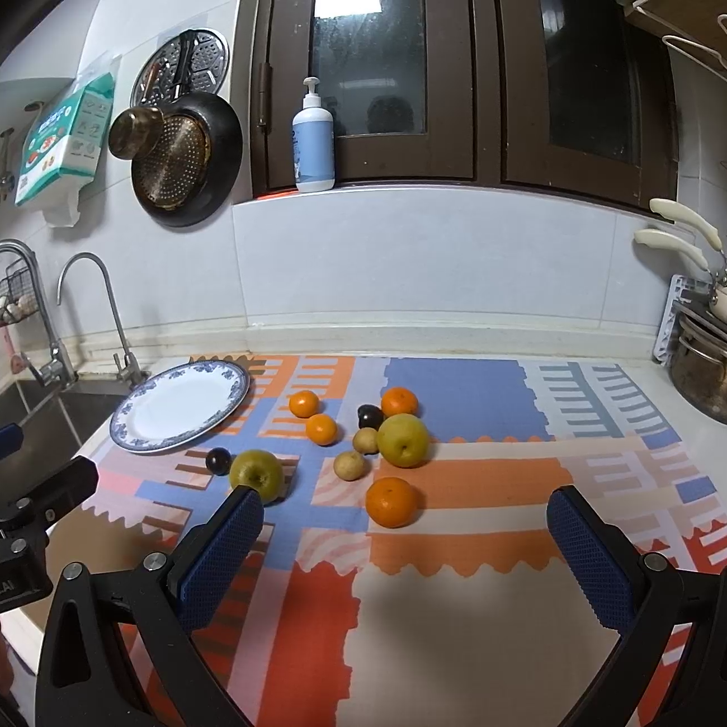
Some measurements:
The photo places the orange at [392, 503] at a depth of 24.5 centimetres.
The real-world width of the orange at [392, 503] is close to 4.0 centimetres.
